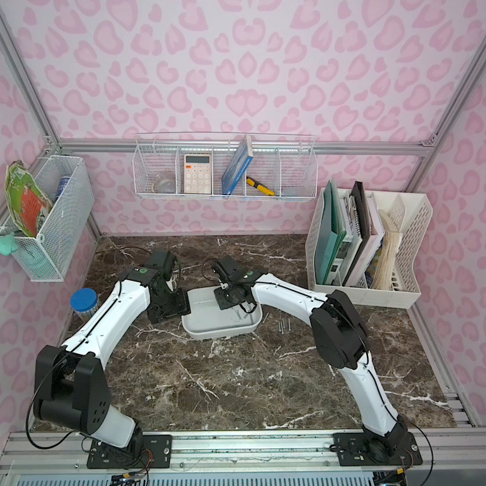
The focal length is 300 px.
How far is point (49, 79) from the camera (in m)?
0.83
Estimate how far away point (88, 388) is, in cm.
42.7
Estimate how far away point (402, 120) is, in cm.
92.8
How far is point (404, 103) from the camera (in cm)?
89.2
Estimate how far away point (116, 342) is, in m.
0.52
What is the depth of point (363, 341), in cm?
59.4
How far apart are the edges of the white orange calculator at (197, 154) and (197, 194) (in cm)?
12.7
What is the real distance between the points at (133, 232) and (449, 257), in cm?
113.8
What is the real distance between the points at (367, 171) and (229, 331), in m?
0.73
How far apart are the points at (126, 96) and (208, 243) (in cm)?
57.0
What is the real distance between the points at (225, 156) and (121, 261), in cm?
55.3
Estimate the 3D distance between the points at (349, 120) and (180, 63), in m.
0.53
